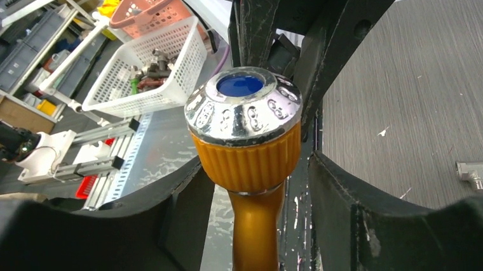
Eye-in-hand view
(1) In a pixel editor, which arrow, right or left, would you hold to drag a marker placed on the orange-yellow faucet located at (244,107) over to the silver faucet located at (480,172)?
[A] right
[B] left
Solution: A
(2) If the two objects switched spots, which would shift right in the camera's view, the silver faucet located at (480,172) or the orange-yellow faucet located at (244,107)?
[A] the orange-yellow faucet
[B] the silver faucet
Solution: A
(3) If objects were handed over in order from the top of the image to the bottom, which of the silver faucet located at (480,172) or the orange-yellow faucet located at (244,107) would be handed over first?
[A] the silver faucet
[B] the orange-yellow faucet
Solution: B
